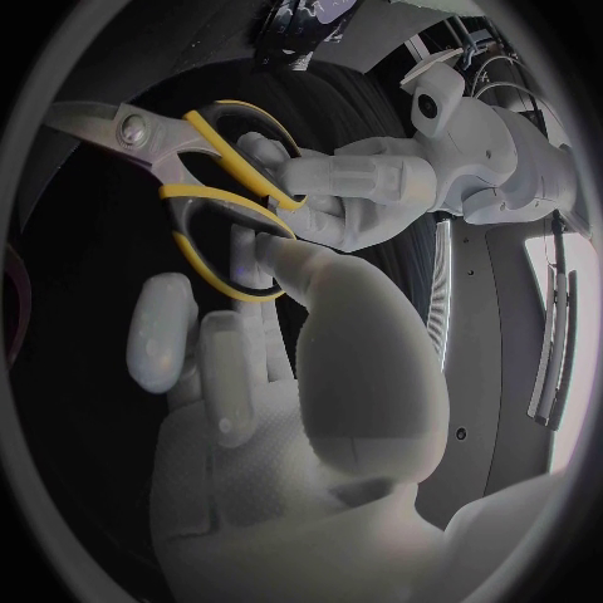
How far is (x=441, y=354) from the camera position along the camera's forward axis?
1.176 meters

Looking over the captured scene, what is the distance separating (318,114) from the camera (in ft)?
2.169
